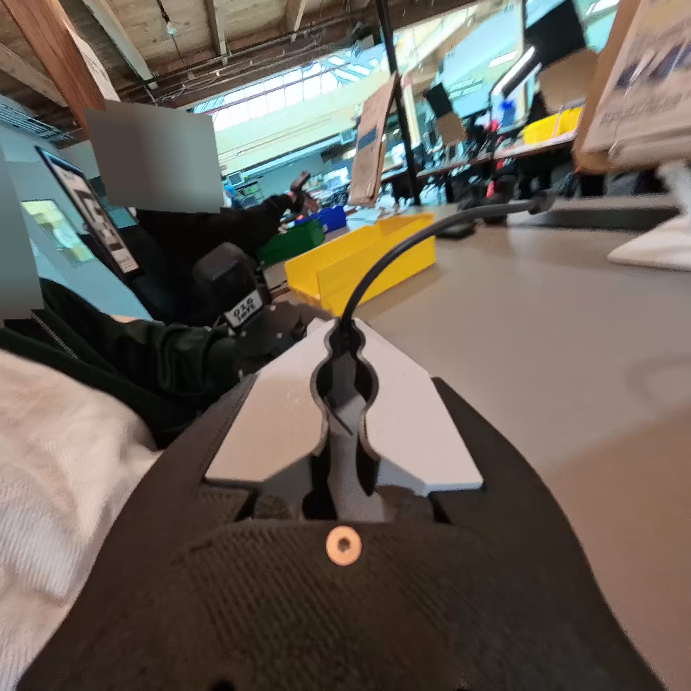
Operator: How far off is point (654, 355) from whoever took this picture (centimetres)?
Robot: Around 26.3 cm
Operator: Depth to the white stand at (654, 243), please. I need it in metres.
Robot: Around 0.408 m
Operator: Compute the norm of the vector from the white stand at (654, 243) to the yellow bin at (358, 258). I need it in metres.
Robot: Around 0.430 m
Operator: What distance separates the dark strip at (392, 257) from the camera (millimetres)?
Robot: Around 134 mm
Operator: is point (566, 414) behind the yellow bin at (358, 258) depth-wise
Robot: No
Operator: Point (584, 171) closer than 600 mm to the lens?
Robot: Yes
